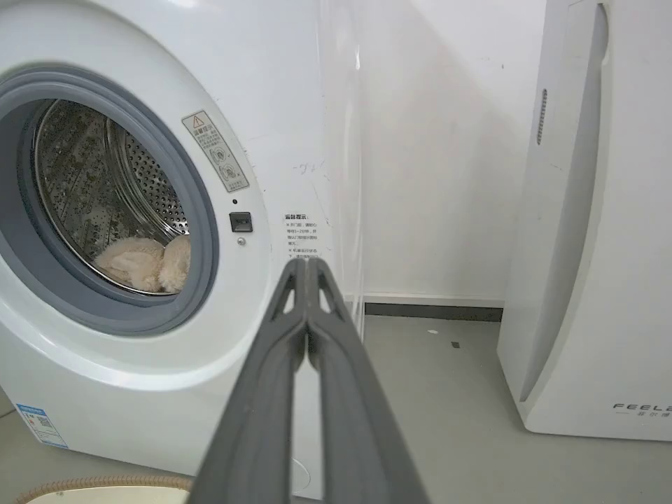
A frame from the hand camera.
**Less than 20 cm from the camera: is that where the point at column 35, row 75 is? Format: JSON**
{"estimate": false}

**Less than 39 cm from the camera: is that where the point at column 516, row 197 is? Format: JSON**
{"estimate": false}

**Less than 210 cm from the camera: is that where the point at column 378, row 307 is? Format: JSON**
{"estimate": true}

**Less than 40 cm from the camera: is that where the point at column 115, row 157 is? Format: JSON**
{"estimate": false}

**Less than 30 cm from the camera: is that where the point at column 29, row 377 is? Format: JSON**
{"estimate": false}

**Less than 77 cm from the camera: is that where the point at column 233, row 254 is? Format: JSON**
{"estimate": true}

